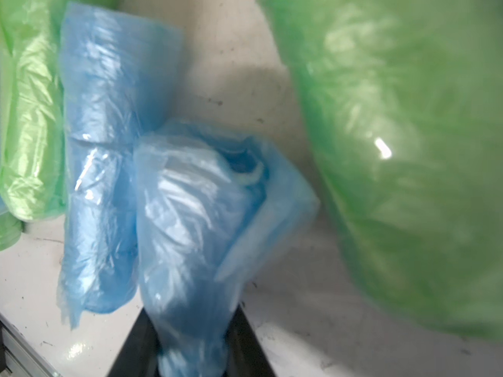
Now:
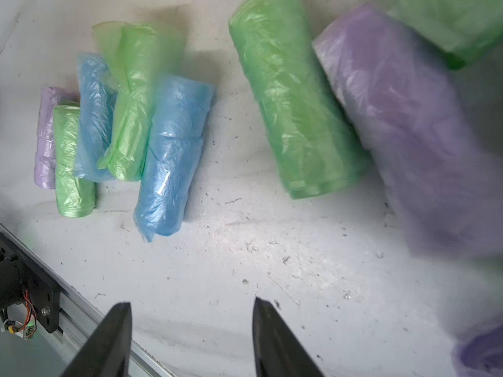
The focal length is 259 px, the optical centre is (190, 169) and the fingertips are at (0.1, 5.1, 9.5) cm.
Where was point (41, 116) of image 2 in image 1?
out of view
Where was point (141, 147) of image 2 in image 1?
[53, 160]
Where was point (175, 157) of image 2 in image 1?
[102, 182]
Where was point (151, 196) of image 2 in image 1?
[73, 251]
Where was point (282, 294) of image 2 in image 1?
out of view
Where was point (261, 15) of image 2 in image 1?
out of view
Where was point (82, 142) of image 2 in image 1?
out of view
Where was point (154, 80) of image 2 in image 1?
[52, 22]
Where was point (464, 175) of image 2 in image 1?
out of view
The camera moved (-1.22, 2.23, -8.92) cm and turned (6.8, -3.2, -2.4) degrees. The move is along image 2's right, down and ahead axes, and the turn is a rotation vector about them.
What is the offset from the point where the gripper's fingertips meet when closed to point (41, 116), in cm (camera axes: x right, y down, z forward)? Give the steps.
In image 1: out of view, so can't triangulate
Depth by eye ~ 27.9 cm
Right of the camera ~ -16.1 cm
Down from the camera ~ -5.3 cm
Offset = (right, down, depth) - fingertips = (-16.1, -5.3, 27.9) - (0.1, 5.1, 9.5) = (-16.2, -10.4, 18.4) cm
Would closing now pinch that exact spot? no
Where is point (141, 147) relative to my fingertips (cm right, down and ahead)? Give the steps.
In image 1: (53, 160)
Lens distortion: small
Corrected for the turn = (53, 160) rotated by (-6.8, 3.2, 2.4) degrees = (71, 185)
Parallax in x = 71 - 141 = -70 px
Pixels from centre = 71 - 190 = -119 px
Depth = (focal length * move right - pixels from centre * move ahead) / parallax = (259 * (-1.22) - (-119) * (-8.92)) / (-70) = (-315.98 - 1061.48) / (-70) = -1377.46 / (-70) = 19.7 cm
Right of the camera ~ -3.7 cm
Down from the camera ~ -1.5 cm
Offset = (right, down, depth) - fingertips = (-3.7, -1.5, 19.7) - (0.1, 5.1, 9.5) = (-3.8, -6.6, 10.2) cm
Would closing now pinch that exact spot? no
